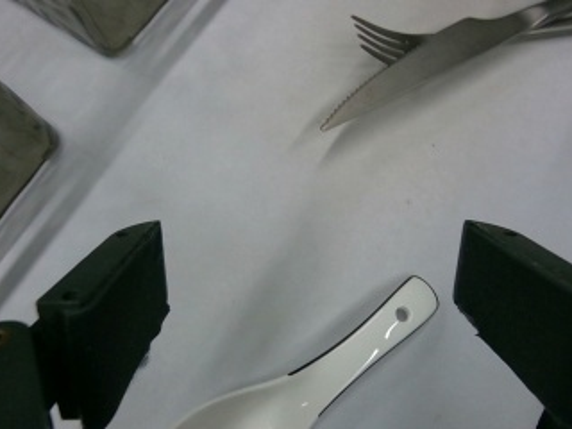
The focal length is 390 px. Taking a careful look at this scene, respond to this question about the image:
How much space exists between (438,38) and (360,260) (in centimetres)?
11.0

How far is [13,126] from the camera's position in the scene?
5.94 inches

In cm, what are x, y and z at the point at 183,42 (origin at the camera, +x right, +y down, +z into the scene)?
(-5.2, -8.8, 19.6)

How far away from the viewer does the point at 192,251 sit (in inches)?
6.70

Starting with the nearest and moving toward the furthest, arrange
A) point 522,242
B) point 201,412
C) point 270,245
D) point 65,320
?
point 65,320
point 522,242
point 201,412
point 270,245

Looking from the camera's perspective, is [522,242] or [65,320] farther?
[522,242]

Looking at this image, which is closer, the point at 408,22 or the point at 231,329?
the point at 231,329

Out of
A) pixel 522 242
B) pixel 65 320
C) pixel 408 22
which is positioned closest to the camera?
pixel 65 320

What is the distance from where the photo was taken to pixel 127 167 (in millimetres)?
179

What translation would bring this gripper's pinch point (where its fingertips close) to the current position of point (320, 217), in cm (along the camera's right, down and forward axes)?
(0.8, -0.6, 6.2)

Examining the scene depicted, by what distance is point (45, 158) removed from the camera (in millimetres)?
176

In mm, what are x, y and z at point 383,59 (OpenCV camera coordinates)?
(49, -77, 194)

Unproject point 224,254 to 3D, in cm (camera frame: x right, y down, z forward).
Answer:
(-2.7, 1.8, 17.0)

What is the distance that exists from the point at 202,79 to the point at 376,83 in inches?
3.29

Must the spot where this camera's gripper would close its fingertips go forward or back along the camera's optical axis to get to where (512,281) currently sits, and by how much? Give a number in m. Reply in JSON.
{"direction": "back", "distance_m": 0.035}

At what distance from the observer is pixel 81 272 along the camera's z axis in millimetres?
73

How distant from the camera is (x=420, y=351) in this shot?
16.2 cm

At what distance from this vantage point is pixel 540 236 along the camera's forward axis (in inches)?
6.90

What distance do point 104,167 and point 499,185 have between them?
18.4 cm

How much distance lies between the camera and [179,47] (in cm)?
19.5

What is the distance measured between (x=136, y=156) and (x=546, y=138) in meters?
0.20

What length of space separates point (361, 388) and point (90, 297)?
12.6cm

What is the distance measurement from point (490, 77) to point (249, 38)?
0.404 feet

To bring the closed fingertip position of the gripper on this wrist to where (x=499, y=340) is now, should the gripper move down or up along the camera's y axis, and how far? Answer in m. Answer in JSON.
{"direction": "down", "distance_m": 0.020}

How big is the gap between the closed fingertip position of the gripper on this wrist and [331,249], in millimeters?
60

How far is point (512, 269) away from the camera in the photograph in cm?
7.9

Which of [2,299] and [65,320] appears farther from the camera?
[2,299]
